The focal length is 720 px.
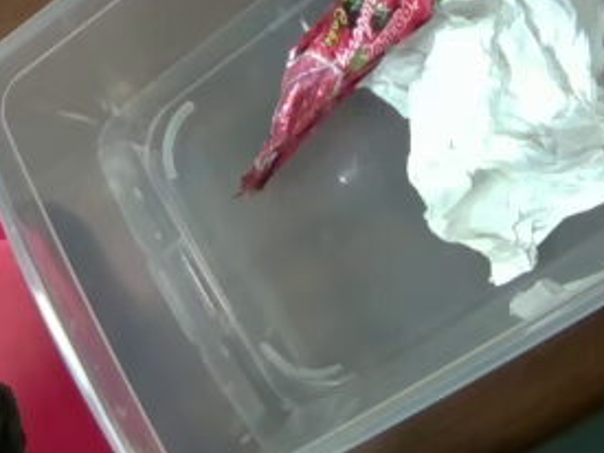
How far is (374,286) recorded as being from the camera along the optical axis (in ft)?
1.06

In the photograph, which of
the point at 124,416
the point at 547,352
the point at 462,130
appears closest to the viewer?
the point at 124,416

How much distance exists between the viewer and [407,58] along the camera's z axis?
29.1cm

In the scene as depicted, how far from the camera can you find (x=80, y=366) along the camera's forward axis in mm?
252

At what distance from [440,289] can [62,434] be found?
0.20 m

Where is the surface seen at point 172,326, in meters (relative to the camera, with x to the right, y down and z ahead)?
(-0.060, 0.046, 0.349)

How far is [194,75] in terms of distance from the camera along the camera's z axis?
35.0 cm

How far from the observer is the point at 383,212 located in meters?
0.32

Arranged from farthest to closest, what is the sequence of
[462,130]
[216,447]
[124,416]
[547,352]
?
[216,447], [547,352], [462,130], [124,416]

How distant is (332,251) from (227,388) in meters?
0.08

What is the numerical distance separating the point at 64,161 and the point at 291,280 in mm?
112

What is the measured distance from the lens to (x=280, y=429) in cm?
33.5

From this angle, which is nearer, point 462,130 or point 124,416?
point 124,416

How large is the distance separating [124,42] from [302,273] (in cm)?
12.8

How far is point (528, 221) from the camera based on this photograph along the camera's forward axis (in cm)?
29.0

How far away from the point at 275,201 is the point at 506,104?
0.12 m

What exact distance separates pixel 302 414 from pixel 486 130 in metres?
0.15

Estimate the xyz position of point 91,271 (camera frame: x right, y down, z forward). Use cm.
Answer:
(-8.1, 1.7, 28.6)

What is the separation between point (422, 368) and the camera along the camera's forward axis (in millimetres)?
304

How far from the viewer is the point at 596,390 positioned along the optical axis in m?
0.30

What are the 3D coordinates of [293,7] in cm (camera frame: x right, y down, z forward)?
(-0.4, -10.5, 33.5)

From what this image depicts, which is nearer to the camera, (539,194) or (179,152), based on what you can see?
(539,194)

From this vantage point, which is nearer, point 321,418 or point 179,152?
point 321,418
